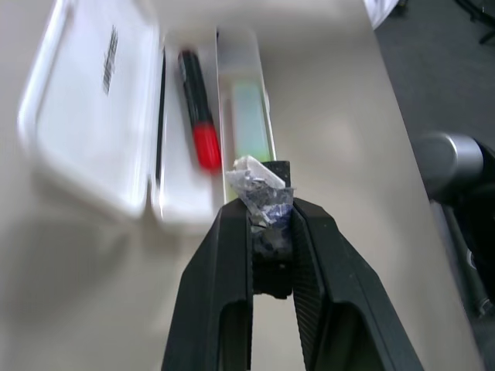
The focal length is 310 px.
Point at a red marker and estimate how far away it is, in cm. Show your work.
Pixel: (199, 115)
Endpoints: (188, 113), (209, 109)
Size in pixels = sqrt((209 - 188)**2 + (113 - 109)**2) = 21 px
True size ~ 1.5 cm
Depth = focal length * true size / size in pixels = 310 * 1.5 / 21 = 22.1 cm
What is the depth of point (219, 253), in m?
0.07
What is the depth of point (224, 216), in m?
0.08
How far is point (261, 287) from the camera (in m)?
0.09
